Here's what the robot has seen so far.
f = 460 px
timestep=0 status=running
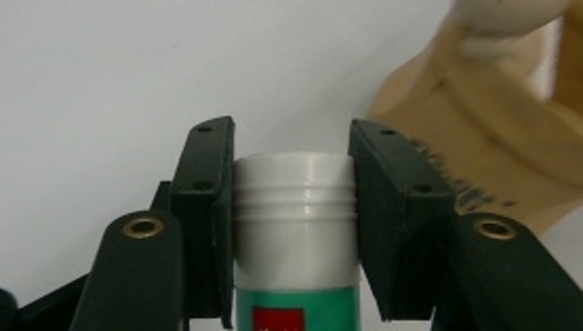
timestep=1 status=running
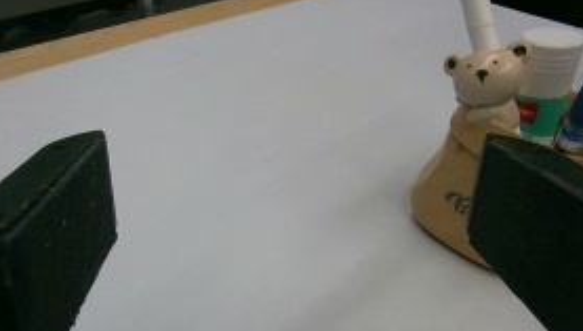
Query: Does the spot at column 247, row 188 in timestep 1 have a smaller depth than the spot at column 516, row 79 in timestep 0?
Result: no
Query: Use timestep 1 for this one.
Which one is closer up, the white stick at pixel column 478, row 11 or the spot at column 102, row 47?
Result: white stick at pixel column 478, row 11
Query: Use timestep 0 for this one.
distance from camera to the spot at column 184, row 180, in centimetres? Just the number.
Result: 7.7
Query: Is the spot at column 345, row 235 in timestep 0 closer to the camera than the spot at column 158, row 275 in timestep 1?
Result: yes
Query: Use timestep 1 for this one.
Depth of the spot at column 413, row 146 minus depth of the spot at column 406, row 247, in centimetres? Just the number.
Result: 8.0
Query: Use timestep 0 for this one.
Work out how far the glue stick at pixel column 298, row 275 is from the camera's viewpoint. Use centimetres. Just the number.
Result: 8.6
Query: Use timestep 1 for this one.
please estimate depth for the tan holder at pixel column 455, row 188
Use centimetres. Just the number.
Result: 23.0
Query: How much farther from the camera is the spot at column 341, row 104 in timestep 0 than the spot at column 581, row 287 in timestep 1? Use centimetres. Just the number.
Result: 13.3
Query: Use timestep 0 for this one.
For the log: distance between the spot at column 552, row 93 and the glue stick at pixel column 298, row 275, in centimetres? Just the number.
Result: 15.0
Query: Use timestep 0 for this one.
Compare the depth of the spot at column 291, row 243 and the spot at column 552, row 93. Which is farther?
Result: spot at column 552, row 93
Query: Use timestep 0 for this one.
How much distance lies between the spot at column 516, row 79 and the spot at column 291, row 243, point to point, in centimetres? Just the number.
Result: 8.3
